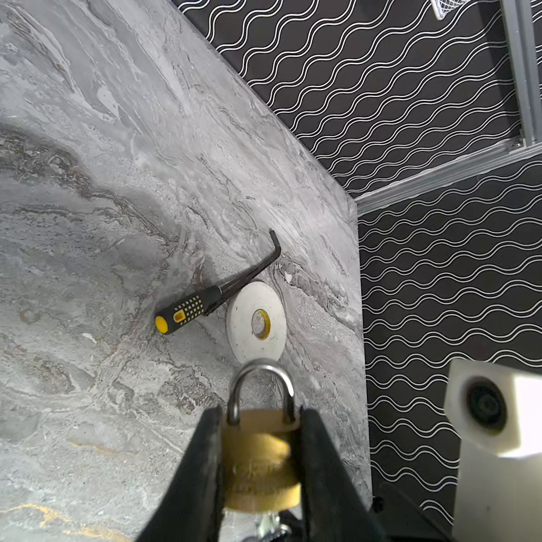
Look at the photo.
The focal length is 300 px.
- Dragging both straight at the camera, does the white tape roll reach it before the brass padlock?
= no
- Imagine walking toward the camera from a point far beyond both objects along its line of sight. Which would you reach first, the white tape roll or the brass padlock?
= the white tape roll
